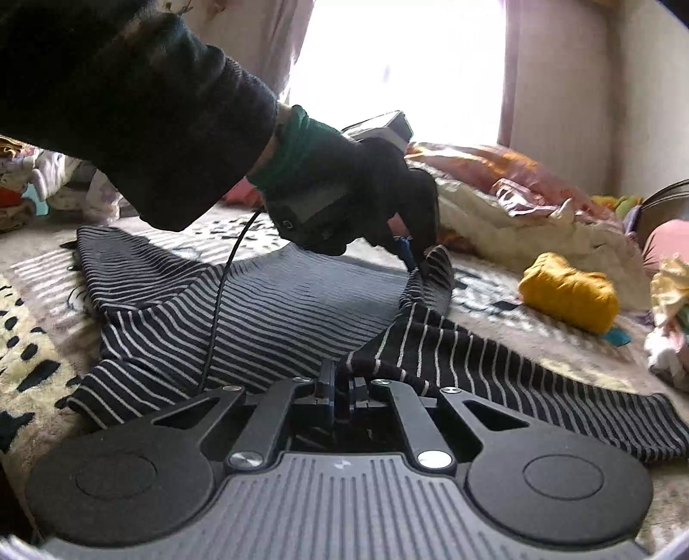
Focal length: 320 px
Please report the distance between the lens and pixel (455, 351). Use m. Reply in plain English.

From where the picture was taken, pixel (455, 351) is about 0.21 meters away.

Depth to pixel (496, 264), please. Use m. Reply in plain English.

The camera sees pixel (496, 264) at a depth of 0.70 meters.

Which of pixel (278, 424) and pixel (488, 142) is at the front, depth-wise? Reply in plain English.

Of pixel (488, 142) and pixel (278, 424), the one nearer the lens is pixel (278, 424).

